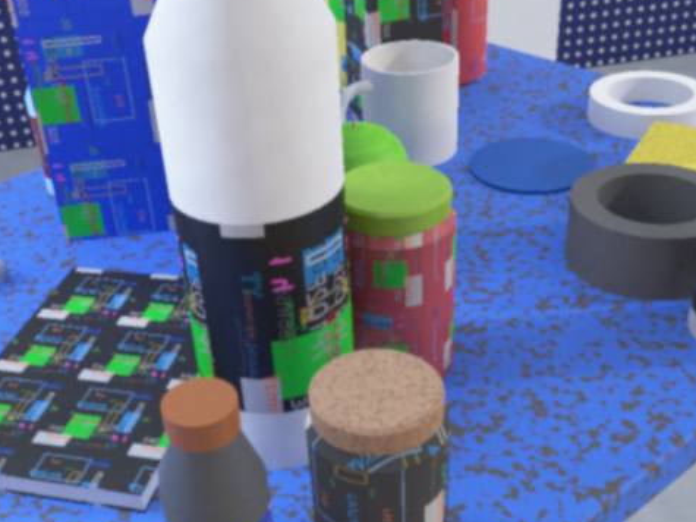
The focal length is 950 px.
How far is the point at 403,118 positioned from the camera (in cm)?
81.7

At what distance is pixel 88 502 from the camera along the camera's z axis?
19.91 inches

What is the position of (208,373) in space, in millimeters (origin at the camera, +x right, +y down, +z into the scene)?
(-75, 61, 509)

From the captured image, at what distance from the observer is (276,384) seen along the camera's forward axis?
49.3 centimetres

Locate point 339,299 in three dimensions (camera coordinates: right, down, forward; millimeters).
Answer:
(-5, 20, 494)

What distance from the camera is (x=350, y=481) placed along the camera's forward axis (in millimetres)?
398

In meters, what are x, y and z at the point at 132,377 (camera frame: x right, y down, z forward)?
(-0.133, 0.072, 0.578)

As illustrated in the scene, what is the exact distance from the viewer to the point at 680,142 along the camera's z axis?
79.0 centimetres

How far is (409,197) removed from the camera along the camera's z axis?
524mm

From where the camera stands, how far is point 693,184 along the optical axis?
68.9 cm

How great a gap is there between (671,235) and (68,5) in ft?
1.429

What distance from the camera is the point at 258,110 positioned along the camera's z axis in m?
0.417

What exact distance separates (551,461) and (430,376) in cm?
14.4

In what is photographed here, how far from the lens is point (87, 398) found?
562 mm
